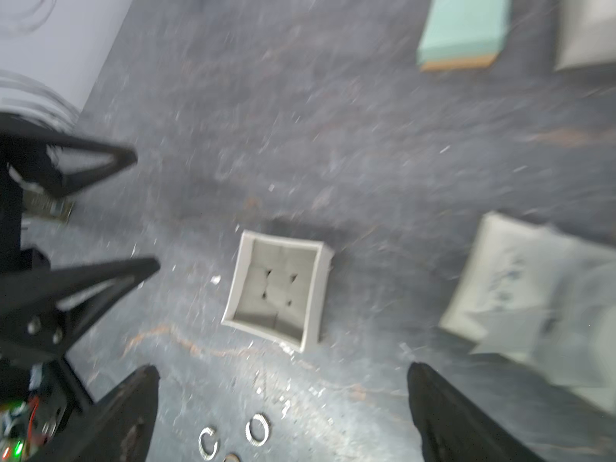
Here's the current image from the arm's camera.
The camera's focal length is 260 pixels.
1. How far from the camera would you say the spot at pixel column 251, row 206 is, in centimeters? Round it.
26 centimeters
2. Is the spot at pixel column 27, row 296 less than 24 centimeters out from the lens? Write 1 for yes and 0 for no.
1
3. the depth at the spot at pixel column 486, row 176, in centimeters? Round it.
19 centimeters
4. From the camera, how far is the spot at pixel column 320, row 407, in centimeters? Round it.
20 centimeters
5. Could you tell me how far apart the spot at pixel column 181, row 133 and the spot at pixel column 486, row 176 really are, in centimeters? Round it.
34 centimeters
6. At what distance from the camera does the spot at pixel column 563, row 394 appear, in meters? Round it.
0.16 meters
